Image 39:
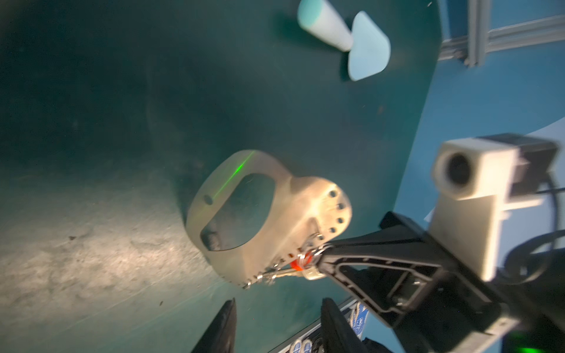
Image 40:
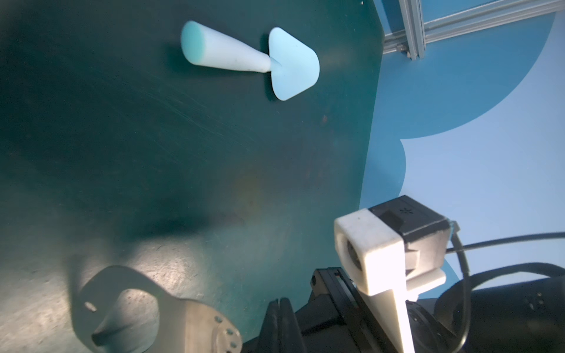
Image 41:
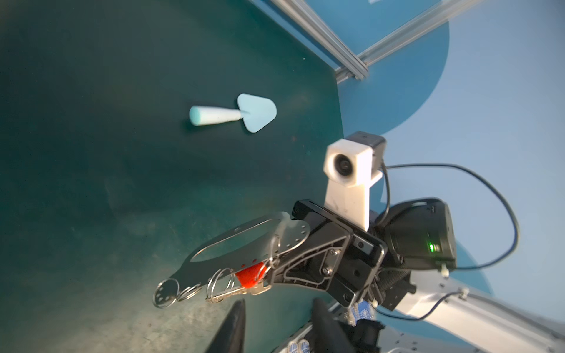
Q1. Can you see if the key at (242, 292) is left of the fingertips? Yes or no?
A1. Yes.

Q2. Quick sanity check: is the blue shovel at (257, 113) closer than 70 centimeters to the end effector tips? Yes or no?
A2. Yes.

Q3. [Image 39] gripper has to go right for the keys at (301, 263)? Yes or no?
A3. Yes.

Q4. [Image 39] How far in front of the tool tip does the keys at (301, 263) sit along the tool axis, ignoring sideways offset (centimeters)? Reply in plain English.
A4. The axial distance from the jaws to the keys at (301, 263) is 4.1 centimeters.

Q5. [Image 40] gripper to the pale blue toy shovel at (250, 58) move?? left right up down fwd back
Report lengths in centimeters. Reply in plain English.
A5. Reaching the pale blue toy shovel at (250, 58) means the fingers travel 2.4 centimeters left, 11.2 centimeters up and 16.6 centimeters forward.

